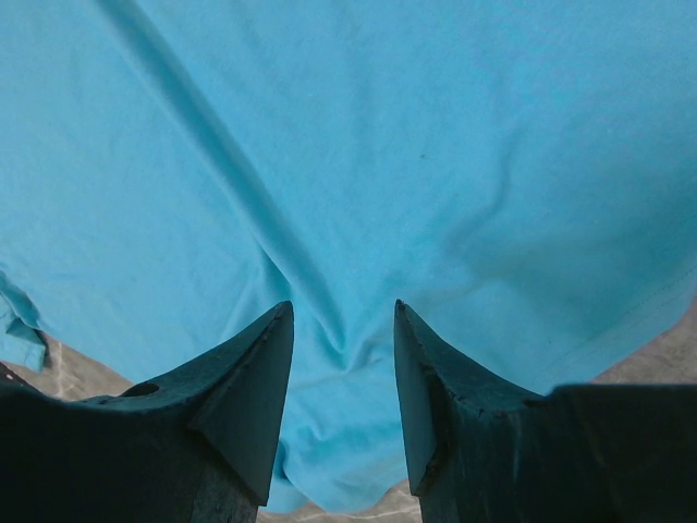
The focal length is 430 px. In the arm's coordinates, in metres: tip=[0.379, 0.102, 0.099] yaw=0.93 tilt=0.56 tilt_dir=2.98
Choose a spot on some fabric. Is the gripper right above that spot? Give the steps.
Fabric: at (480, 162)
Going straight down, the gripper lands at: (394, 236)
Error right in the picture ≈ 0.040 m
Error up in the picture ≈ 0.040 m
Picture right, in the arm's axes = (cos(yaw), sin(yaw)) = (cos(0.93), sin(0.93)) = (0.598, 0.802)
Picture up, in the arm's axes = (-sin(yaw), cos(yaw)) = (-0.802, 0.598)
Move = error right × picture right + error up × picture up = 0.040 × (0.598, 0.802) + 0.040 × (-0.802, 0.598) = (-0.008, 0.056) m
Target = tip + move = (0.379, 0.102) + (-0.008, 0.056) = (0.371, 0.158) m
Length of the move = √((-0.008)² + 0.056²) = 0.057 m
Lined up (within 0.02 m)? 0.057 ≥ 0.02, so no
